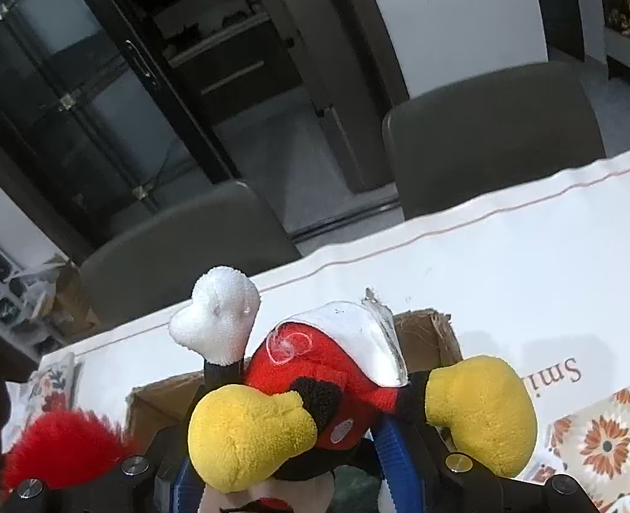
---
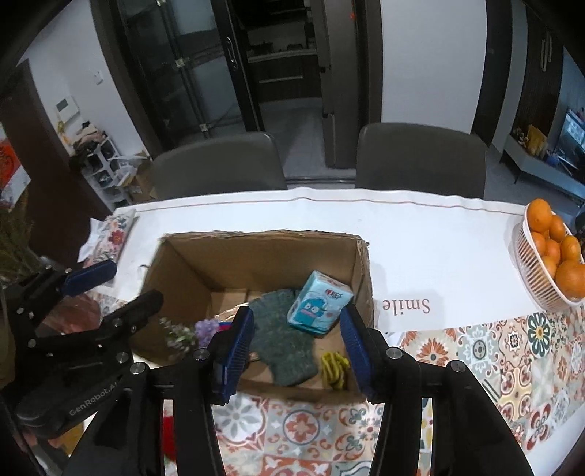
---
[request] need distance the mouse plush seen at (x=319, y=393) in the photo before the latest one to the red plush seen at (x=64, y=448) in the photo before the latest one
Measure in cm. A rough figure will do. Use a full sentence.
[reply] In the real scene, the mouse plush seen at (x=319, y=393) in the photo before the latest one and the red plush seen at (x=64, y=448) in the photo before the latest one are separated by 12 cm, point to point.
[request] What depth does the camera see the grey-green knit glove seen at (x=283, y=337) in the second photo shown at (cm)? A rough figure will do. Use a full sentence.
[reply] The distance between the camera and the grey-green knit glove seen at (x=283, y=337) in the second photo shown comes out to 26 cm.
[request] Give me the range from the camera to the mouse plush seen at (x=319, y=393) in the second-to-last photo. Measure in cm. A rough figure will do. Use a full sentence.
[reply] The distance from the camera to the mouse plush seen at (x=319, y=393) in the second-to-last photo is 9 cm.
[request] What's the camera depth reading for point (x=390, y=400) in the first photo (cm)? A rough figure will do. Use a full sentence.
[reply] Seen from the camera, point (x=390, y=400) in the first photo lies at a depth of 10 cm.
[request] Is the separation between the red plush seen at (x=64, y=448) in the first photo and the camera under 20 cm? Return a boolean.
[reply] true
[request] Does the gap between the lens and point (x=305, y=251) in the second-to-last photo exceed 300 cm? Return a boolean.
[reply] false
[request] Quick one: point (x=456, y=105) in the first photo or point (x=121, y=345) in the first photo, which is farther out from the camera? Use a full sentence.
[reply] Ranking point (x=121, y=345) in the first photo and point (x=456, y=105) in the first photo by depth, the farther comes out as point (x=121, y=345) in the first photo.
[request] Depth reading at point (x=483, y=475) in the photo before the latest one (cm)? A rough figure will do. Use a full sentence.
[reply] The z-distance from the camera to point (x=483, y=475) in the photo before the latest one is 7 cm.
